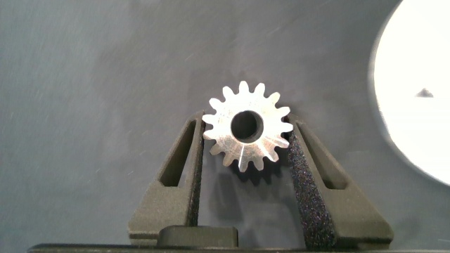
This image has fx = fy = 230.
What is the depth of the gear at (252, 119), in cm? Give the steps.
Actual size ≈ 3.9 cm
Endpoints: (223, 152), (277, 92)
Apparent size = √((277 - 223)² + (152 - 92)²) = 81 px
Depth = focal length · actual size / apparent size = 230 · 3.9 / 81 = 11.1 cm
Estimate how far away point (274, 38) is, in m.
0.138
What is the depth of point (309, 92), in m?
0.138
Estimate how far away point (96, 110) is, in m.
0.143
